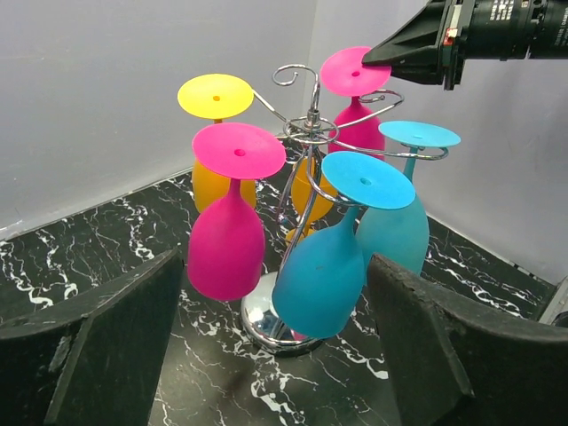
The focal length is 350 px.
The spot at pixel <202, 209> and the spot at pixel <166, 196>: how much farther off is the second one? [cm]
Approximately 30.5 centimetres.

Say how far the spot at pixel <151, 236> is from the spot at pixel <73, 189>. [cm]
About 19.7 centimetres, straight-line.

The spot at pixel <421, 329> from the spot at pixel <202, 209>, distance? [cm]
Approximately 38.1 centimetres.

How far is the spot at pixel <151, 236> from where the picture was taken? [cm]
It's roughly 65.9 centimetres from the lens.

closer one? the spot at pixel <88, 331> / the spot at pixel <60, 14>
Pretty sure it's the spot at pixel <88, 331>.

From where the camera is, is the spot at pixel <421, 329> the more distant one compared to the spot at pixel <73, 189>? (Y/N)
N

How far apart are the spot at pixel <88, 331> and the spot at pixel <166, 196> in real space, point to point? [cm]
Around 70.7 centimetres, point to point.

